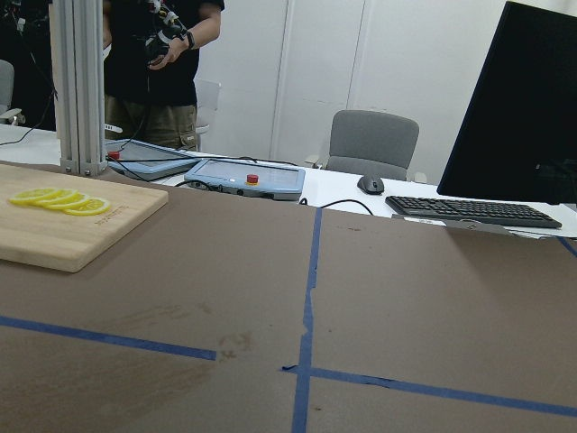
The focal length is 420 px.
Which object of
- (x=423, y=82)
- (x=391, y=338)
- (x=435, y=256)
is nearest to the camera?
(x=391, y=338)

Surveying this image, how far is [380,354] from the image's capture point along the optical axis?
1.188 feet

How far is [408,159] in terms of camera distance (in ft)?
6.953

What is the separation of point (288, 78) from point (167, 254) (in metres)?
2.156

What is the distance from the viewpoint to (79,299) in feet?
1.251

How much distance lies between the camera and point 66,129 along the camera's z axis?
66.4cm

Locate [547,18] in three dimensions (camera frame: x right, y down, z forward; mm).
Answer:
(389, -297, 625)

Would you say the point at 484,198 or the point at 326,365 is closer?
the point at 326,365

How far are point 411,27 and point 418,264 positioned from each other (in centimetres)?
215.0

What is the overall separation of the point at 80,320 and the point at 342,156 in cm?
194.9

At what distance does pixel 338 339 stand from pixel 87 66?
549mm

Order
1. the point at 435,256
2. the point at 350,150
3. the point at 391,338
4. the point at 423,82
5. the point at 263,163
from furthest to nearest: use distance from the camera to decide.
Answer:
the point at 423,82 > the point at 350,150 > the point at 263,163 > the point at 435,256 > the point at 391,338

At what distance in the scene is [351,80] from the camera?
8.007 feet

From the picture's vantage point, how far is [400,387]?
12.87 inches

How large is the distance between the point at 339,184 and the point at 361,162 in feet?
3.137

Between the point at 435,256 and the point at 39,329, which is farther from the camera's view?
the point at 435,256

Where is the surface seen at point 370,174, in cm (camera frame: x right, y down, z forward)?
(40.3, -20.3, 208.6)

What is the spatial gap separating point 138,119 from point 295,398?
1.541 m

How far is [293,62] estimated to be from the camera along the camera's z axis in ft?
7.951

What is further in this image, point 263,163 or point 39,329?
point 263,163

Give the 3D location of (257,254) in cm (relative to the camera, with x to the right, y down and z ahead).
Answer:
(-3.9, 4.9, 51.1)

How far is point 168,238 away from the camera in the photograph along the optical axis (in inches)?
20.57

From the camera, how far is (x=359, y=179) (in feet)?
4.116
